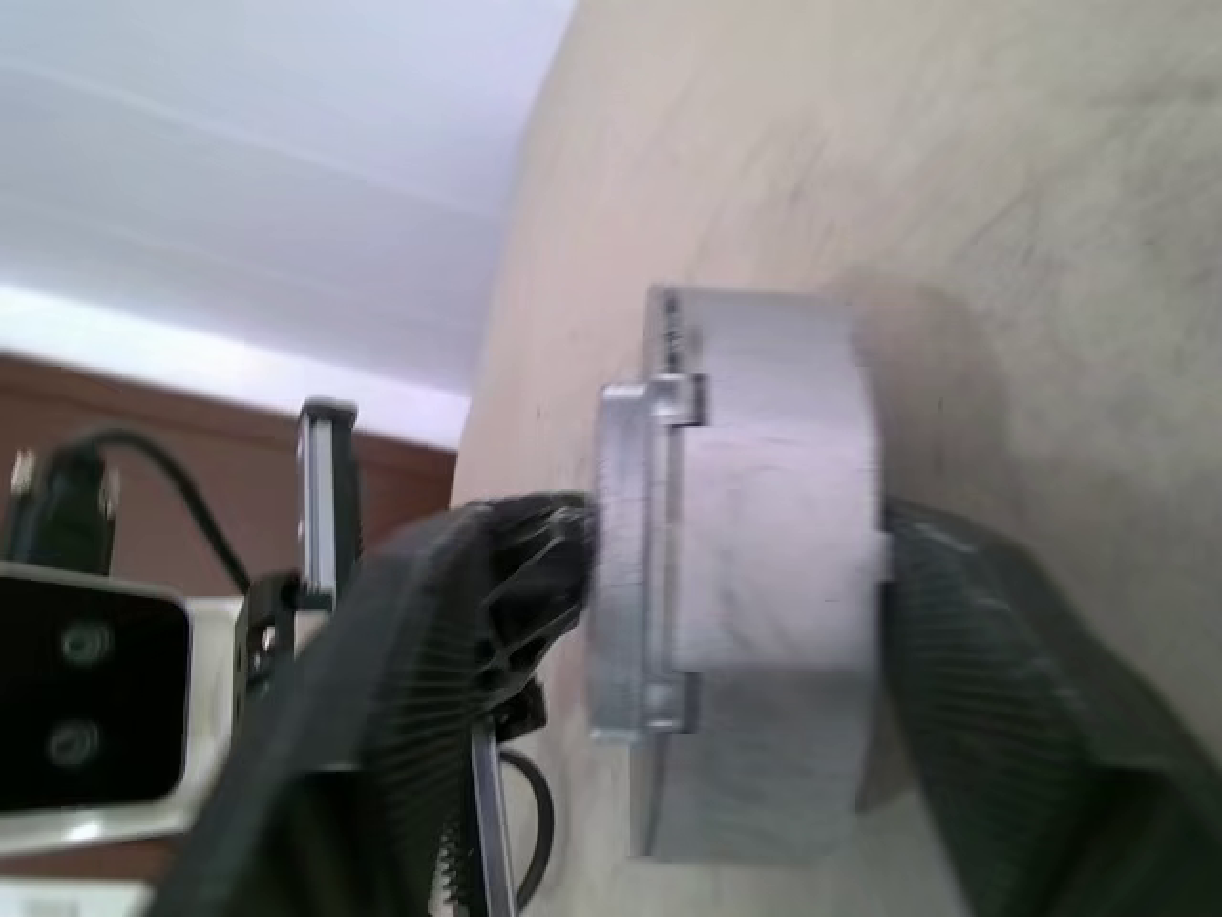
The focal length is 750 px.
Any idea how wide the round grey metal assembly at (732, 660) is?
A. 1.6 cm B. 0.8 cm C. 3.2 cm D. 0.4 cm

C. 3.2 cm

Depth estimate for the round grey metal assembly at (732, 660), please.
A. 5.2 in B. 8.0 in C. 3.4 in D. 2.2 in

C. 3.4 in

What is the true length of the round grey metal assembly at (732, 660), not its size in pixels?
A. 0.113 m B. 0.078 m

B. 0.078 m

